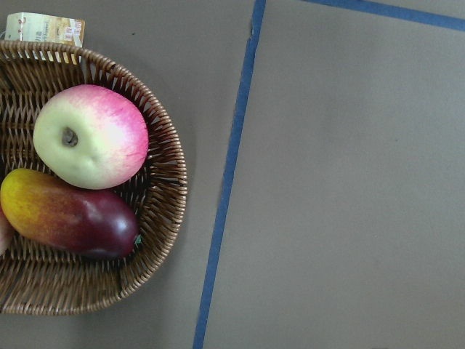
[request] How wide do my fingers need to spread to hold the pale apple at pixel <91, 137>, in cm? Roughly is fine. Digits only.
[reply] 8
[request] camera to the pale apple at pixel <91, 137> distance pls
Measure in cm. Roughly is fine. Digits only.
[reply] 23
